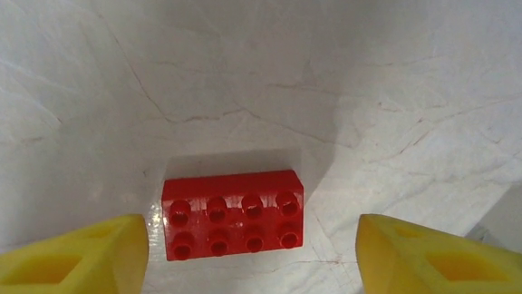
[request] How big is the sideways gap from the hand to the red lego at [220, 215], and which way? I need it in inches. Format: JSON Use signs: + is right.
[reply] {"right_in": -0.5}
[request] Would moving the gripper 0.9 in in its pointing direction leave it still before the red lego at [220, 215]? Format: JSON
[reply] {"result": true}
